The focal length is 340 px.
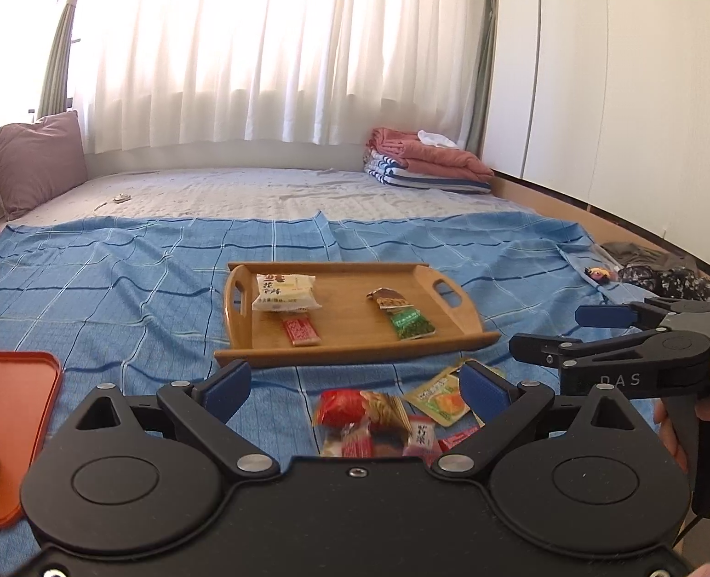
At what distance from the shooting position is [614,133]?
89.7 cm

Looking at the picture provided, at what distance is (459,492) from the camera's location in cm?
5.3

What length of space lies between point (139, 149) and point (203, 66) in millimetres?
517

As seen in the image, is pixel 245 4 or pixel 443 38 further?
pixel 443 38

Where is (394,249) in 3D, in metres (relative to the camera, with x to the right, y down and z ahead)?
(0.087, -0.086, 0.747)

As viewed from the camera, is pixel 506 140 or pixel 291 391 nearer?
pixel 291 391

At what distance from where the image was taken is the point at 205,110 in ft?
4.576

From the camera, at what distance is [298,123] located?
1.549m

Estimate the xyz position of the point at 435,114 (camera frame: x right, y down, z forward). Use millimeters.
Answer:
(462, -993, 1756)

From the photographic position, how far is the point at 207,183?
1.236 meters

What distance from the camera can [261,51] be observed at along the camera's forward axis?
1309 mm

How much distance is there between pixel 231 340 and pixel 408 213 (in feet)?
2.794

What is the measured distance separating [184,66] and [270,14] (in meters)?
0.485

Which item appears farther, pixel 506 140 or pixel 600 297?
pixel 506 140

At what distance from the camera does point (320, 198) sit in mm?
1153

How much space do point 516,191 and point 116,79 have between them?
2041 millimetres

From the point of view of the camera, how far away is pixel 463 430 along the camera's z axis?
30.7 centimetres
